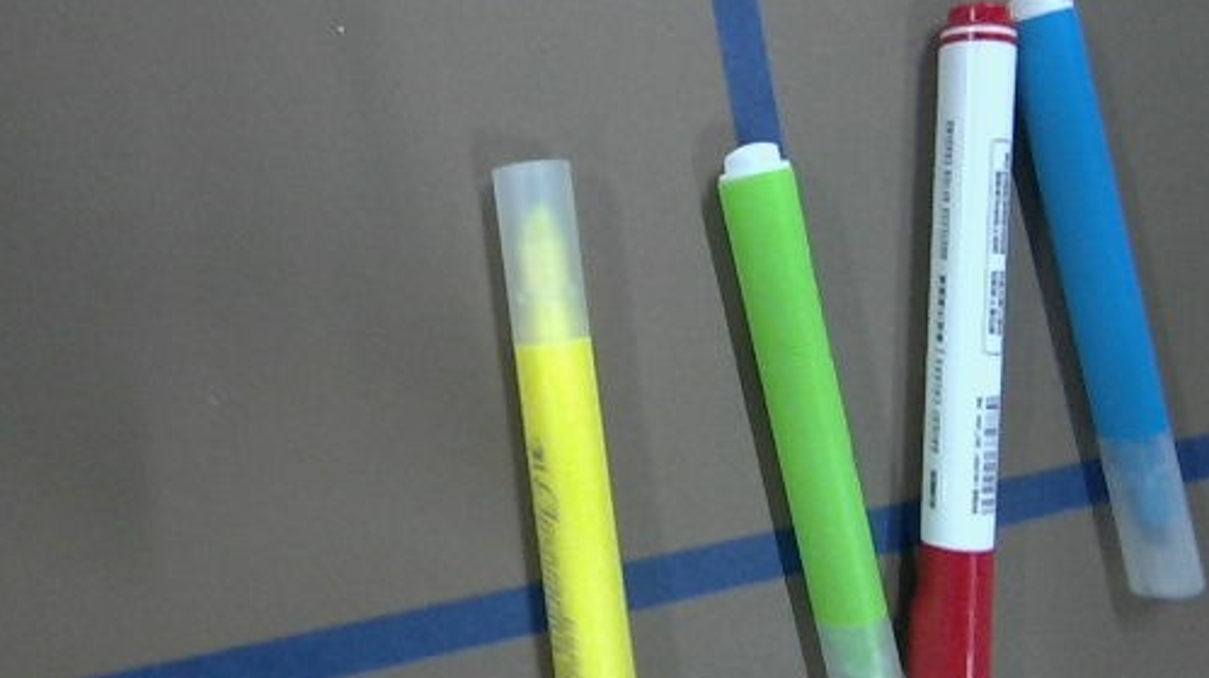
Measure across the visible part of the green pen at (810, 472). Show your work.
Real size ~ 1.5 cm
Edge pixels: (783, 478), (854, 463)
Apparent size = sqrt((854 - 783)**2 + (478 - 463)**2) = 73 px
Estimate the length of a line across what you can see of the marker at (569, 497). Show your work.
Real size ~ 1.5 cm
Edge pixels: (533, 502), (610, 492)
Apparent size = sqrt((610 - 533)**2 + (502 - 492)**2) = 78 px
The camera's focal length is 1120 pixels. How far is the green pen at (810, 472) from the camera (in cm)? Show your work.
Distance from the camera = focal length * real size / apparent size = 1120 * 1.5 / 73 = 23.0 cm
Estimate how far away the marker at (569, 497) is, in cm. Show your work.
Distance from the camera = focal length * real size / apparent size = 1120 * 1.5 / 78 = 21.5 cm
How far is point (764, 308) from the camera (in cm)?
22.7
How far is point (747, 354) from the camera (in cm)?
23.7
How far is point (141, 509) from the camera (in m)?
0.21
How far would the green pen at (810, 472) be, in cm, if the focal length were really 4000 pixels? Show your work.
Distance from the camera = focal length * real size / apparent size = 4000 * 1.5 / 73 = 82.2 cm
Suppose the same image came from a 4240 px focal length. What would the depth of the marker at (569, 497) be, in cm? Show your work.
Distance from the camera = focal length * real size / apparent size = 4240 * 1.5 / 78 = 81.5 cm
